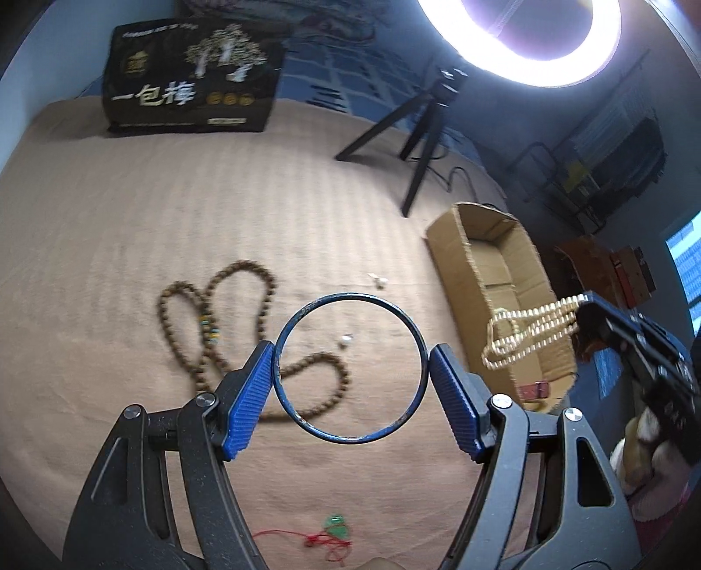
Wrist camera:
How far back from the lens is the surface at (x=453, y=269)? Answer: The surface at (x=453, y=269) sits about 27.9 centimeters away.
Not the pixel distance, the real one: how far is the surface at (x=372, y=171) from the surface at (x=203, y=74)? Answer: Straight line: 26.5 centimeters.
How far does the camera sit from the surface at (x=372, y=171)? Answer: Close to 36.1 centimeters.
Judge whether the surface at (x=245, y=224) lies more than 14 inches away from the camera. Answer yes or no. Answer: No
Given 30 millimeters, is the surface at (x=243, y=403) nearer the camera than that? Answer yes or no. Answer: No
